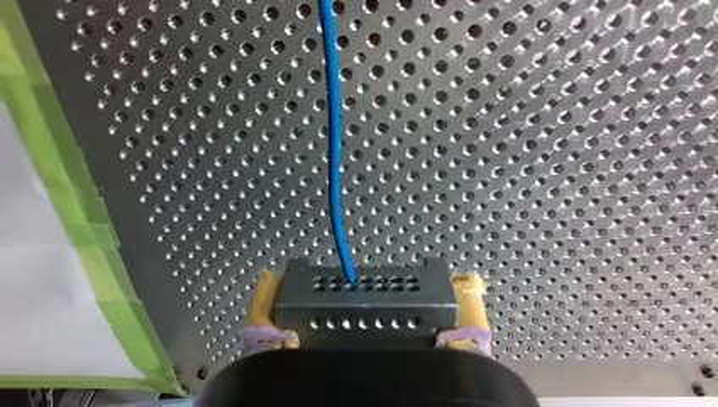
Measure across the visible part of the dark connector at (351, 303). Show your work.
Real span: about 3.9 cm
Endpoints: (275, 303), (454, 303)
Span in pixels = 454 - 275 = 179 px
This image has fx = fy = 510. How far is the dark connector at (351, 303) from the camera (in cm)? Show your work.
Distance from the camera = focal length * real span / span in pixels = 510 * 3.9 / 179 = 11.1 cm
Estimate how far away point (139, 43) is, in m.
0.323
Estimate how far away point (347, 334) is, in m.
0.112
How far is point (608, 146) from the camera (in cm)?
34.6
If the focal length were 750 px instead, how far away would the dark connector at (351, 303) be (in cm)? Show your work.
Distance from the camera = focal length * real span / span in pixels = 750 * 3.9 / 179 = 16.3 cm
